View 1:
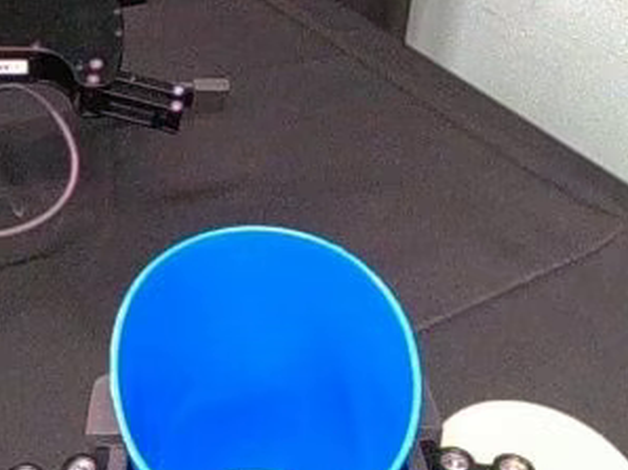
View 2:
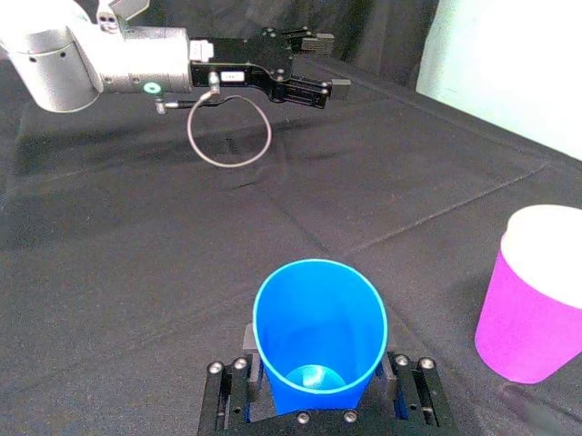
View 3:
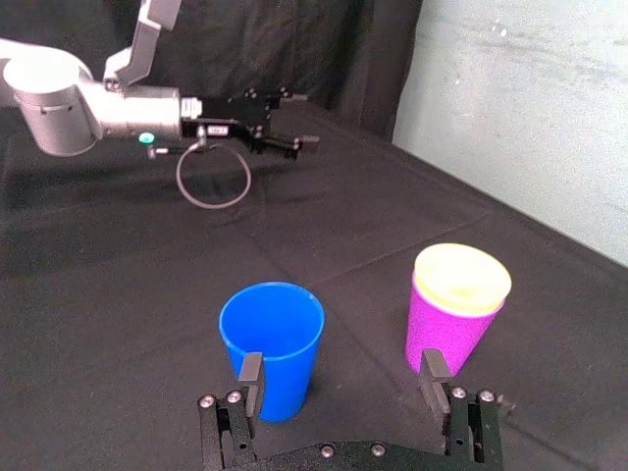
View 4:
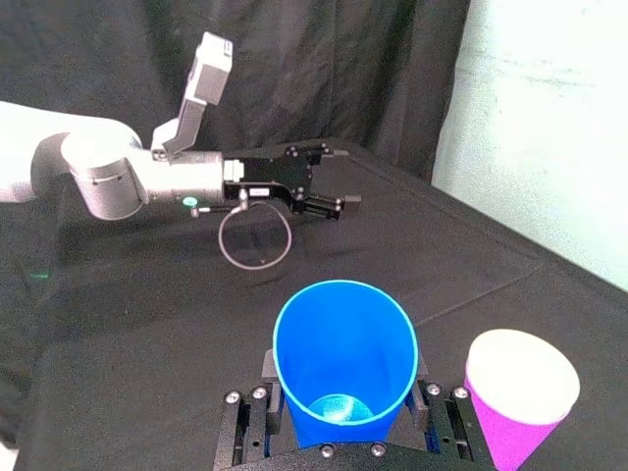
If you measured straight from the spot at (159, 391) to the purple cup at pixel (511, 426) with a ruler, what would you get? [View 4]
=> roughly 27.5 centimetres
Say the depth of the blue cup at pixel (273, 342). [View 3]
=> I'd say 28.7 centimetres.
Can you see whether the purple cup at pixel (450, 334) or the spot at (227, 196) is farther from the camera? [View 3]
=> The spot at (227, 196) is deeper.
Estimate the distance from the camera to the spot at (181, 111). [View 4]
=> The spot at (181, 111) sits about 34.6 centimetres away.
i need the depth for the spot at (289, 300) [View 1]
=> About 18.5 centimetres from the camera.
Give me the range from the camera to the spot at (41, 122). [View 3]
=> Roughly 36.5 centimetres.
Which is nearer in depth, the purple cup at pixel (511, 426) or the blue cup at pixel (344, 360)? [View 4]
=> The blue cup is nearer the lens.
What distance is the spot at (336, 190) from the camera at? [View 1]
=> About 52.6 centimetres.
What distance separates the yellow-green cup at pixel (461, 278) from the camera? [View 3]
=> I'd estimate 26.5 centimetres.
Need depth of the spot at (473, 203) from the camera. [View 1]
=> It's roughly 52.8 centimetres from the lens.
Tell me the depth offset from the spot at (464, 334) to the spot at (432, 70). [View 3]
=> About 67.3 centimetres further away.
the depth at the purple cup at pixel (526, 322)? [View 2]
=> Approximately 17.9 centimetres.
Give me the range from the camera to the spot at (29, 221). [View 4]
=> Estimated at 77.2 centimetres.
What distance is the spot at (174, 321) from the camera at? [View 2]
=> I'd estimate 25.2 centimetres.
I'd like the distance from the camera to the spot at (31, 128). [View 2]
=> About 51.2 centimetres.
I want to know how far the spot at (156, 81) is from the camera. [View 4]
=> I'd say 73.3 centimetres.
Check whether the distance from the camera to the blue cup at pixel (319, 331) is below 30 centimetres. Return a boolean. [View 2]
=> True
